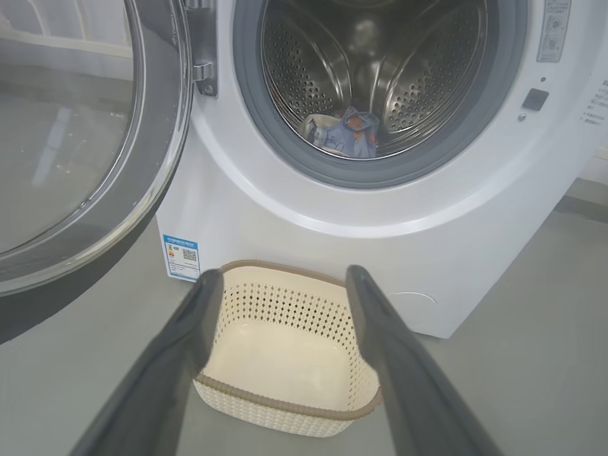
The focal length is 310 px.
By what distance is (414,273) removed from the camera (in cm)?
51.0

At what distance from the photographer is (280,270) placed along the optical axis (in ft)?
1.719

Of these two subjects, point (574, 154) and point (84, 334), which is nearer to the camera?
point (574, 154)

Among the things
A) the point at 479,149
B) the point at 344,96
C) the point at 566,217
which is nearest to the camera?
the point at 479,149

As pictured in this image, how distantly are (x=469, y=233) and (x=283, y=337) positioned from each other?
14.02 inches

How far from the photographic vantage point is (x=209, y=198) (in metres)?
0.474

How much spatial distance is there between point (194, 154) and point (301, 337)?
0.368 metres

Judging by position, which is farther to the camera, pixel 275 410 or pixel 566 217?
pixel 566 217

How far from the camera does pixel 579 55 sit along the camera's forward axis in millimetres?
313

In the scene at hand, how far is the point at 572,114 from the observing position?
0.338m

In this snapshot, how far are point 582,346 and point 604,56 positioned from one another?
2.061ft

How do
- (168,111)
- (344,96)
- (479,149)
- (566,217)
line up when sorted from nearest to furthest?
(168,111) → (479,149) → (344,96) → (566,217)

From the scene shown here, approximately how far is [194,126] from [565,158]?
456 mm

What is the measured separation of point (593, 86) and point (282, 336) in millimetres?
550

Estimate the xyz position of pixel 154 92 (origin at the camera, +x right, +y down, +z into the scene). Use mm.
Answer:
(-134, -122, 270)

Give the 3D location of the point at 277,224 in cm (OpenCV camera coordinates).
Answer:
(-4.2, -0.5, 48.6)

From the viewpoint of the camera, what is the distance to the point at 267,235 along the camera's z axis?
50.3cm

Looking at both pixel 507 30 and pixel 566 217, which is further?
pixel 566 217

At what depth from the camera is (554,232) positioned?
1.037m

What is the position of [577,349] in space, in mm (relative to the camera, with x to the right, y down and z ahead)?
(571, 254, 653)

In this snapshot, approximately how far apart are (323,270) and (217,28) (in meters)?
0.378

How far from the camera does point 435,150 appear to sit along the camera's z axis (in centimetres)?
40.2

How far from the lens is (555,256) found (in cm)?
91.9
